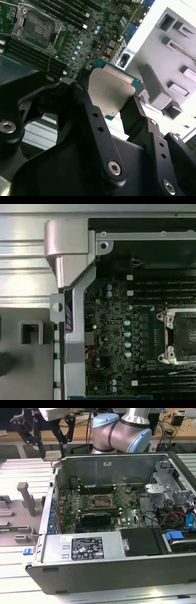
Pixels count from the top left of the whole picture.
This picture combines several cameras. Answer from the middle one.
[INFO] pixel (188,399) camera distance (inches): 15.1
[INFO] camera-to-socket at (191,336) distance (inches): 15.4
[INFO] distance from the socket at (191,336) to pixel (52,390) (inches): 7.9
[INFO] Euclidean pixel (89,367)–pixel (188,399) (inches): 5.5
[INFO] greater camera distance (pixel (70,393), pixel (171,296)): pixel (171,296)
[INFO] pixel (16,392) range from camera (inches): 15.2
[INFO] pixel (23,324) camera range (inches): 14.3
